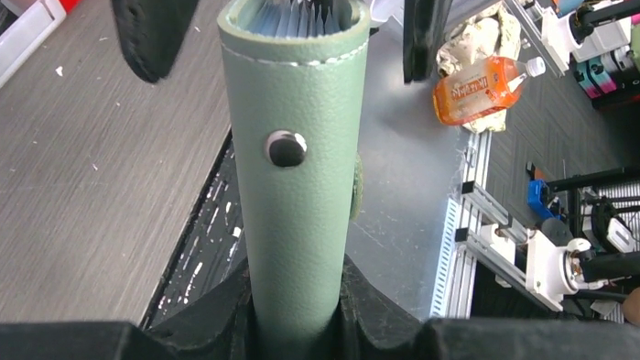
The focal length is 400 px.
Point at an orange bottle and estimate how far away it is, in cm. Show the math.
Position in the image: (480, 91)
Endpoints: (480, 60), (498, 110)
Size in pixels = sqrt((498 - 480)^2 + (110 - 60)^2) = 53 px
True size ≈ 10.0 cm
Distance from the camera = focal length * true size / size in pixels = 400 * 10.0 / 53 = 75.5 cm
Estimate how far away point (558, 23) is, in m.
1.272
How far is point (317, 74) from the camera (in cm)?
6.1
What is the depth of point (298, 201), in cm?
7.3
